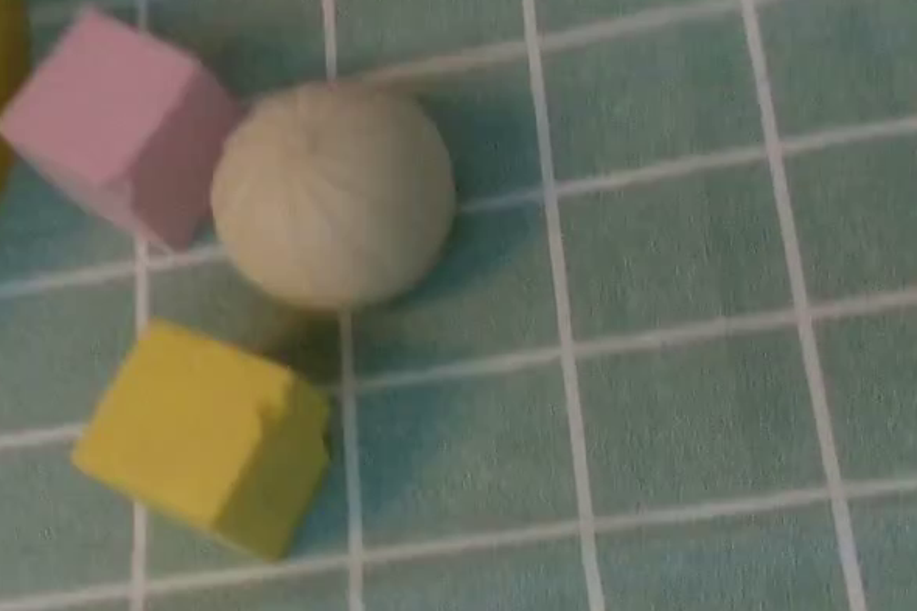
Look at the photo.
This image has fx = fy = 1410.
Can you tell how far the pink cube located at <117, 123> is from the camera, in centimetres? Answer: About 30.5 centimetres.
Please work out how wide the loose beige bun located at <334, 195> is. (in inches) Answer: About 2.0 inches.
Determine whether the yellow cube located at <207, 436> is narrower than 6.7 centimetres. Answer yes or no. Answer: Yes.
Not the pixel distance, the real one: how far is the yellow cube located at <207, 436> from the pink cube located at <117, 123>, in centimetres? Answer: About 8.0 centimetres.
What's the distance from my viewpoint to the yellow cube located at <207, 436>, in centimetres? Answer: About 27.2 centimetres.
